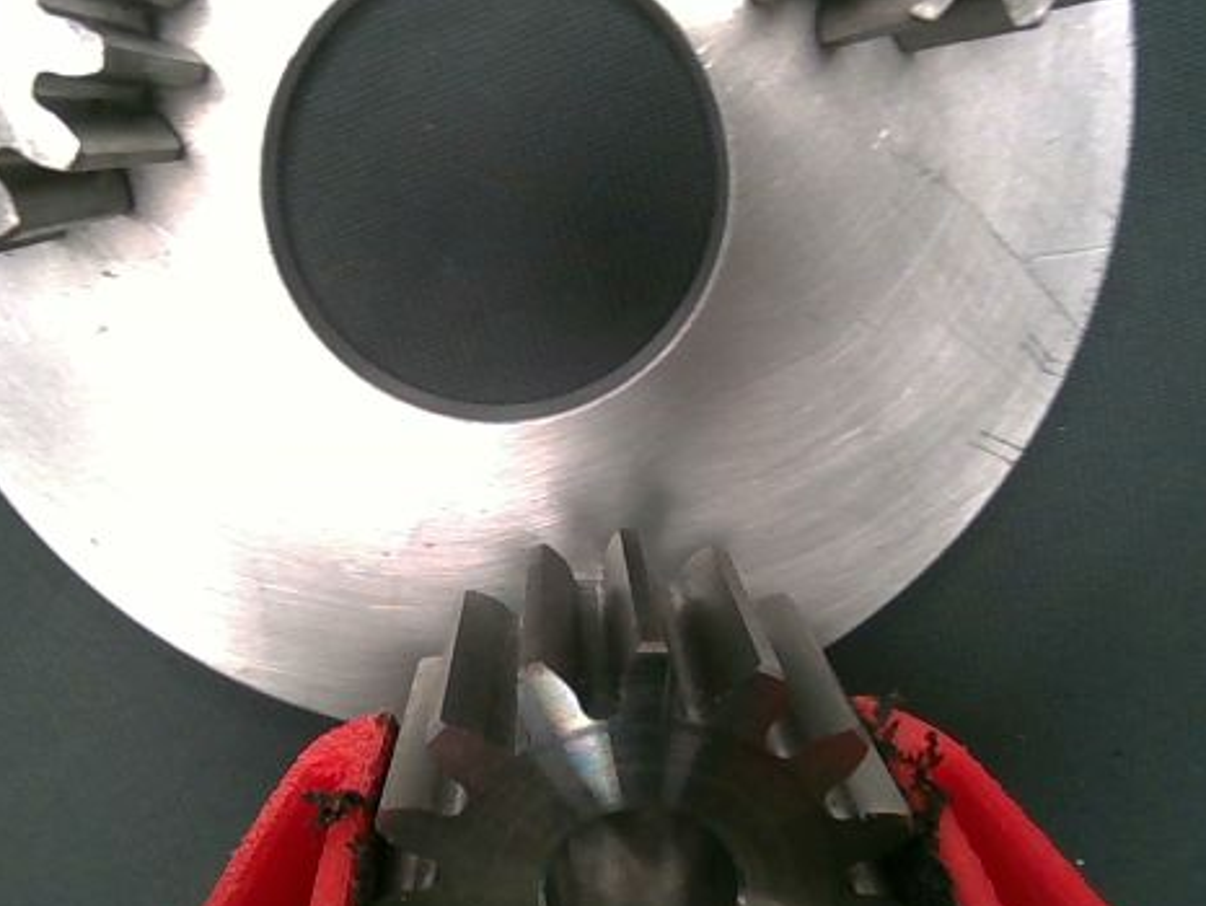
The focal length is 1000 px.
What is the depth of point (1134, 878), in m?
0.15
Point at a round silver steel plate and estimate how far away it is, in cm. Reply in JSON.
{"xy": [285, 519], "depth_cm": 11.9}
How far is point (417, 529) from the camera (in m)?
0.12
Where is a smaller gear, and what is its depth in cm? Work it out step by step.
Position in the image: (643, 798)
Endpoints: (387, 789), (907, 834)
Apparent size = sqrt((907 - 387)^2 + (834 - 789)^2) = 522 px
Real size ≈ 4.1 cm
Depth = focal length * real size / apparent size = 1000 * 4.1 / 522 = 7.9 cm
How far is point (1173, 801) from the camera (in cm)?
14.2
